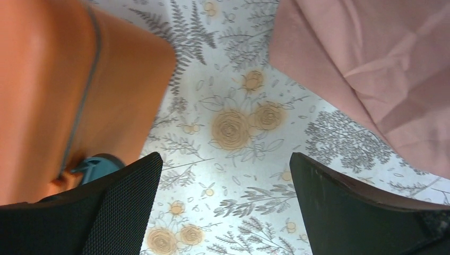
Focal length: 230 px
fingertip distance (the pink garment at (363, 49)) (inches) = 5
